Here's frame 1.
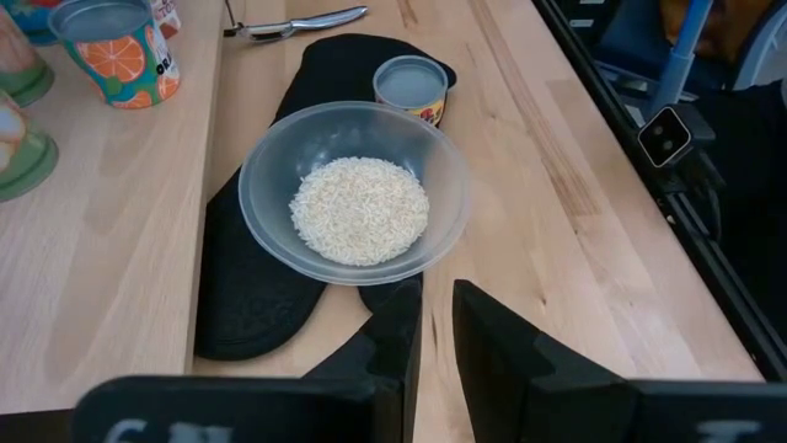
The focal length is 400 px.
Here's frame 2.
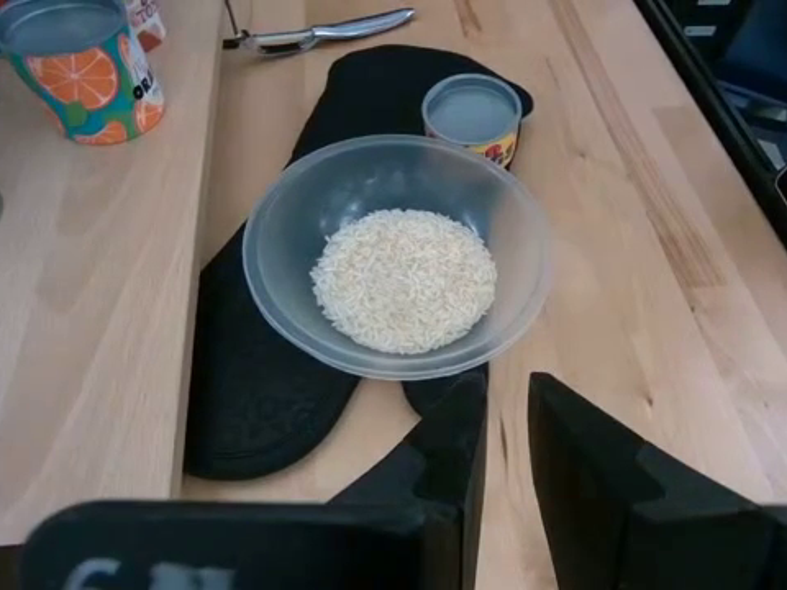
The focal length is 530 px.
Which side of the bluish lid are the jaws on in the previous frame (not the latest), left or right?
right
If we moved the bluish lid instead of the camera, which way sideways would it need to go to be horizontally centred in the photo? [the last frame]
right
